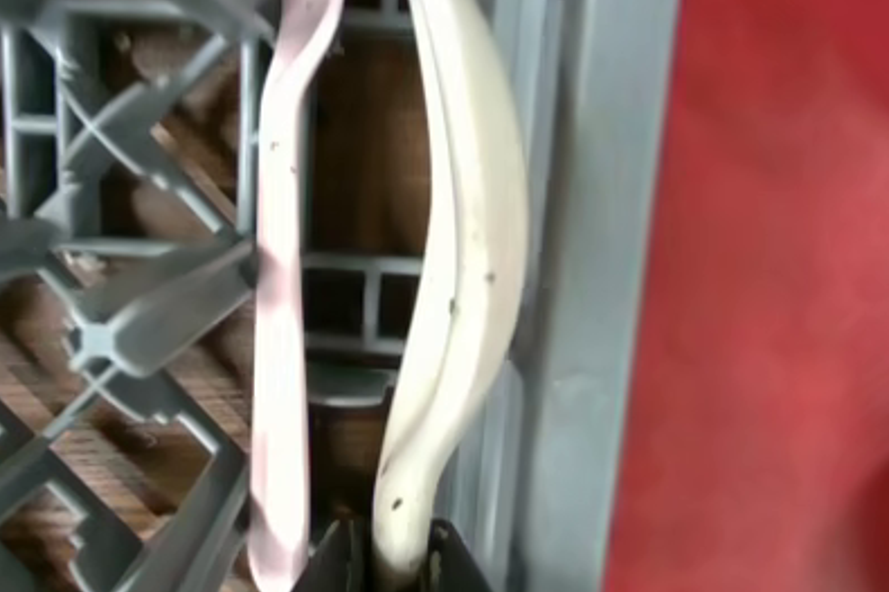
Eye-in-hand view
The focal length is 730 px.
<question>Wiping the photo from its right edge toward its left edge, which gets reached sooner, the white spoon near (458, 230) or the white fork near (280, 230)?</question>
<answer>the white spoon</answer>
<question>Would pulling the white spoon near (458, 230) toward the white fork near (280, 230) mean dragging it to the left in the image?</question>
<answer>yes</answer>
